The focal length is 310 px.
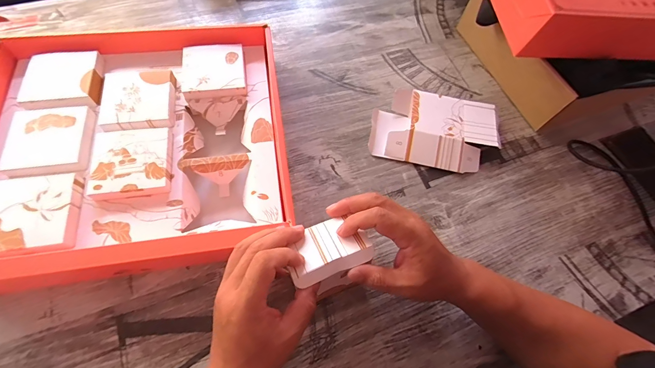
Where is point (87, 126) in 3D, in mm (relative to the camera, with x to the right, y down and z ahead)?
(-307, -74, 402)

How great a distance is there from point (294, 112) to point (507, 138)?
0.347 meters

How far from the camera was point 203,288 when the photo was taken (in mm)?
375

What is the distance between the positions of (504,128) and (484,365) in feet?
1.158

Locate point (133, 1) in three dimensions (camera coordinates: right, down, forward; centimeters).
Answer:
(-35.7, -33.5, 57.7)

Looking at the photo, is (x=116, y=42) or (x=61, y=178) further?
(x=116, y=42)

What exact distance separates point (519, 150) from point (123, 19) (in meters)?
0.707

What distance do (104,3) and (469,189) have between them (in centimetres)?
70.9

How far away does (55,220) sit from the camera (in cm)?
34.6

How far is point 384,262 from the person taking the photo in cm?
40.4

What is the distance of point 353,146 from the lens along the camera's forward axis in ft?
1.564

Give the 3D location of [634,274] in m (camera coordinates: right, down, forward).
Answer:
(0.422, 0.124, 0.431)

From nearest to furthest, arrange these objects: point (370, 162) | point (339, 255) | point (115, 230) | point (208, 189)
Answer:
point (339, 255)
point (115, 230)
point (208, 189)
point (370, 162)

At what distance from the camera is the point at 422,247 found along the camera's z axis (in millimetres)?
301

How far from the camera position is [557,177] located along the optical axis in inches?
19.07

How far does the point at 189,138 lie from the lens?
1.402ft

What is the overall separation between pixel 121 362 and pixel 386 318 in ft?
0.978

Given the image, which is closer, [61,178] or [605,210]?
[61,178]

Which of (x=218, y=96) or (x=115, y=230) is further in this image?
(x=218, y=96)

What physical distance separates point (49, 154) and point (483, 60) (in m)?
0.669

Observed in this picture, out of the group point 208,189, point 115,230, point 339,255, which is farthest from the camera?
point 208,189

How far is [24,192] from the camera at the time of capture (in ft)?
1.166

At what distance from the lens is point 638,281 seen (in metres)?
0.428
